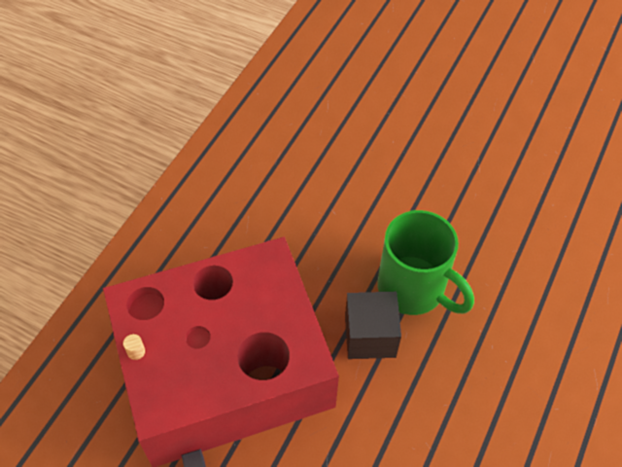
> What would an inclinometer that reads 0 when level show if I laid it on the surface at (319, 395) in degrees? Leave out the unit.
90
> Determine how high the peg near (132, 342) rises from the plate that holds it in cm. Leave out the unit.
2
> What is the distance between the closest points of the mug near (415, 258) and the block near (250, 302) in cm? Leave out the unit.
9
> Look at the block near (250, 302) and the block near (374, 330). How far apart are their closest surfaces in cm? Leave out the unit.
3
